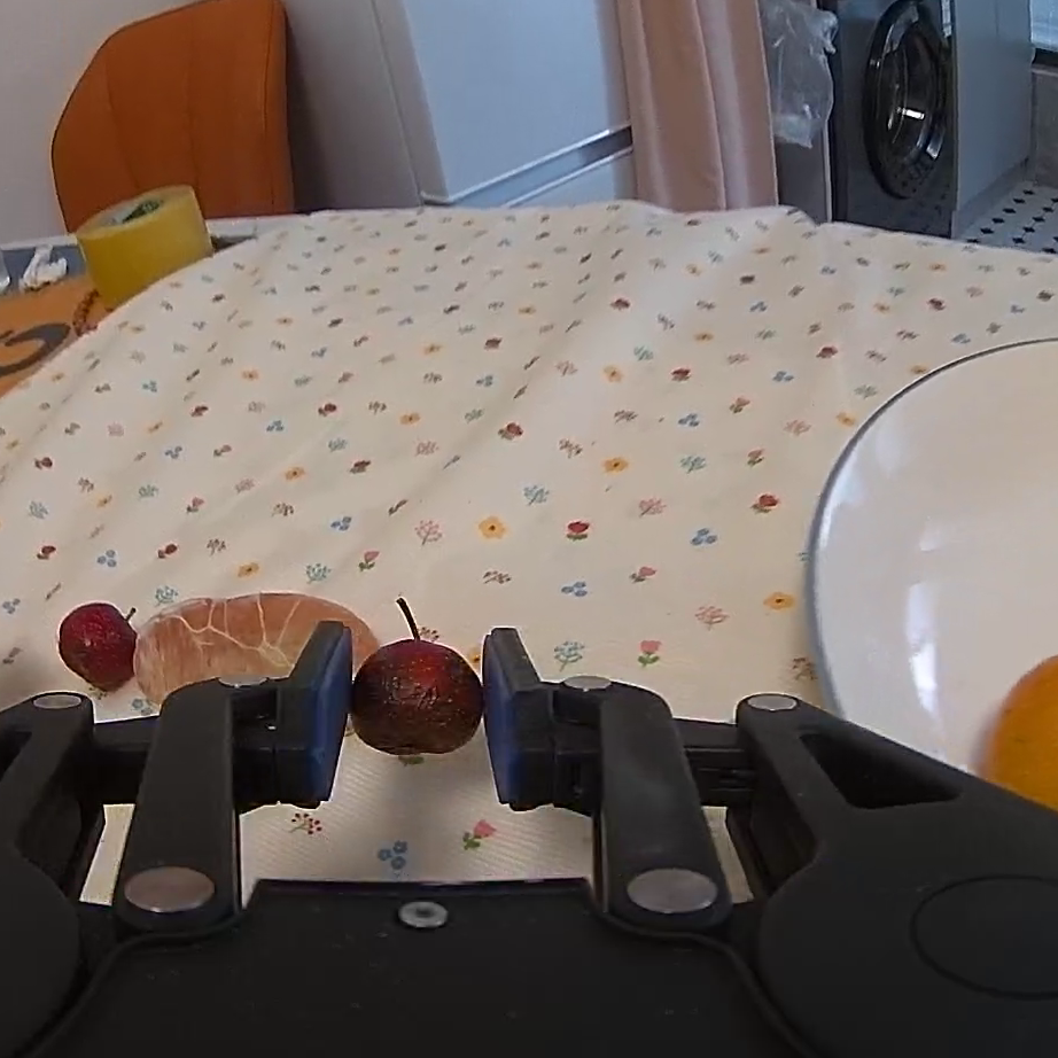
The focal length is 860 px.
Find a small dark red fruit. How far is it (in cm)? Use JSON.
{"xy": [413, 698], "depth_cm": 12.5}
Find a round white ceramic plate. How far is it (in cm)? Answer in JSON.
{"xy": [1006, 516], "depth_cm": 19.0}
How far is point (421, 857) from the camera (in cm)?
17.2
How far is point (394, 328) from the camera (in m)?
0.384
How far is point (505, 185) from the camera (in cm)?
101.3
